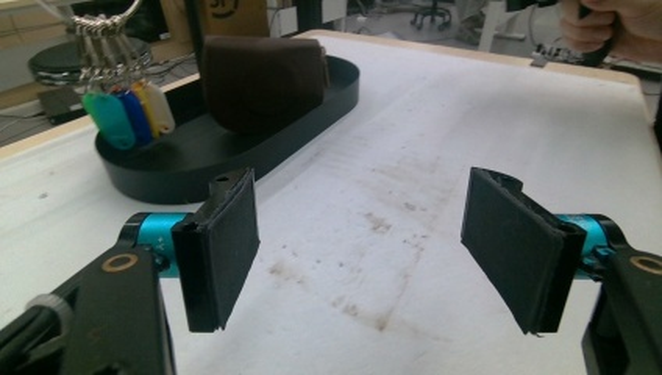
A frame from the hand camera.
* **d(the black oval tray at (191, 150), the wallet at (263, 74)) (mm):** 98
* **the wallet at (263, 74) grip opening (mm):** 110
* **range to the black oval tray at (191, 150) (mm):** 312
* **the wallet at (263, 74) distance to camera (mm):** 288
